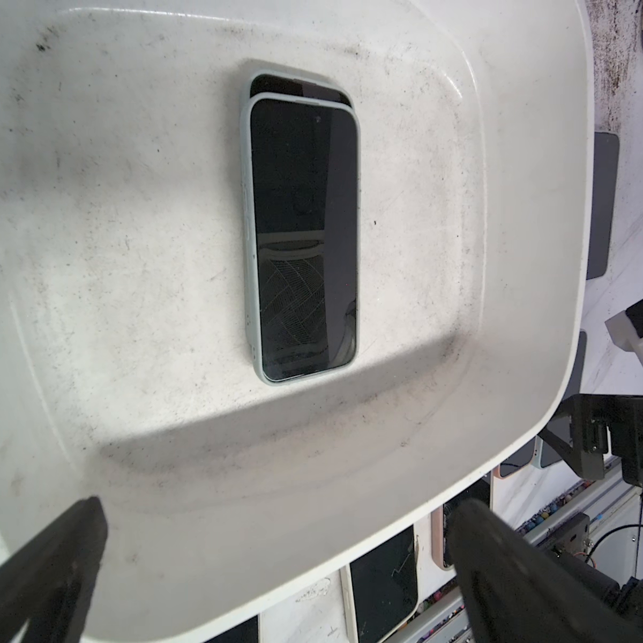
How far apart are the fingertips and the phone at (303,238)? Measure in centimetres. 15.4 cm
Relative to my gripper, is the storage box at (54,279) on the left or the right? left
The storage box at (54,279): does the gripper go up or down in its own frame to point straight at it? up
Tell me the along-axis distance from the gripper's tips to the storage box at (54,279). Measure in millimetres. 100 mm
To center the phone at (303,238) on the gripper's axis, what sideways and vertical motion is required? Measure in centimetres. right 1.2 cm, then up 3.0 cm
